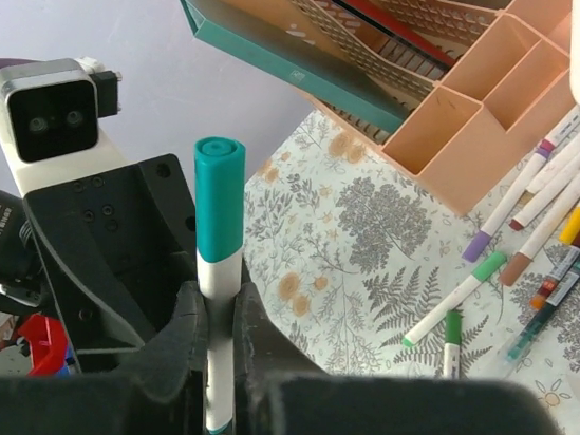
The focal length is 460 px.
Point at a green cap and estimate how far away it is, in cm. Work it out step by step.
Position in the image: (496, 260)
Edge pixels: (476, 278), (503, 253)
Size in the image = √((503 - 476)² + (278 - 253)²) = 37 px
Real size ≈ 3.2 cm
Depth = focal length · real size / size in the image = 460 · 3.2 / 37 = 39.8 cm
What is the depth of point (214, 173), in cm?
10.4
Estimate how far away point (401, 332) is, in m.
0.464
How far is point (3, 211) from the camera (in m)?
0.278
